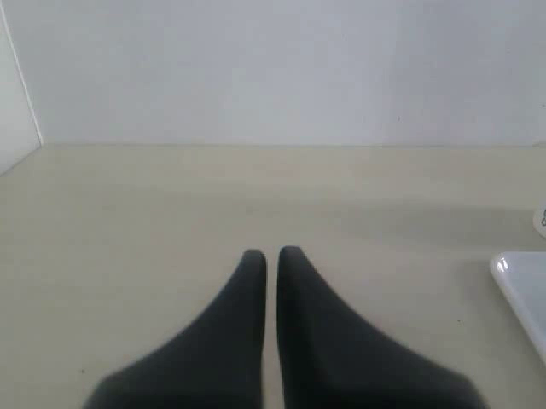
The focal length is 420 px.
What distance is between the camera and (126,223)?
503 mm

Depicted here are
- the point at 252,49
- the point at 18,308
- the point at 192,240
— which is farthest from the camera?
the point at 252,49

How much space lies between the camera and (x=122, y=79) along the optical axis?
2.146ft

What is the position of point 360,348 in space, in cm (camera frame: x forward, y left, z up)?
(7.1, -1.5, -2.7)

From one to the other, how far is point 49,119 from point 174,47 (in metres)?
0.258

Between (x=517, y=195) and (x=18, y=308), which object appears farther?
(x=517, y=195)

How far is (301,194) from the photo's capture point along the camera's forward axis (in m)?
0.551

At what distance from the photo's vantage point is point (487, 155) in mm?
638

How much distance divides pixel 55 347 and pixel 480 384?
0.329 meters

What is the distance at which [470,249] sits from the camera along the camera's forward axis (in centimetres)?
44.0

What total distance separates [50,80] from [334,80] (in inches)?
17.45

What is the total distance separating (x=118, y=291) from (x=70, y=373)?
0.088 meters

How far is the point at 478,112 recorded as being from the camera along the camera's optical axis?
0.637 metres

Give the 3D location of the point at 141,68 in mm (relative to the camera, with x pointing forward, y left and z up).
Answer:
(642, 198, 178)

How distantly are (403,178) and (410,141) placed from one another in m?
0.112

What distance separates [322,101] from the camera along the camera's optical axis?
645mm

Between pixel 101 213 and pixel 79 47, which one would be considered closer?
pixel 101 213

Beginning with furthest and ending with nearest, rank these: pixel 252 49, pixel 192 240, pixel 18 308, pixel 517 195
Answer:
pixel 252 49 > pixel 517 195 > pixel 192 240 > pixel 18 308

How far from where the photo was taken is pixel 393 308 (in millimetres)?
372

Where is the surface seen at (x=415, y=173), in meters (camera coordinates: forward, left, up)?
(0.595, -0.203, 0.017)

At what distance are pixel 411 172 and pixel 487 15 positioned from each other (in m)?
0.229

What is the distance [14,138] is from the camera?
2.192 feet

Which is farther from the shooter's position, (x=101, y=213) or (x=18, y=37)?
(x=18, y=37)
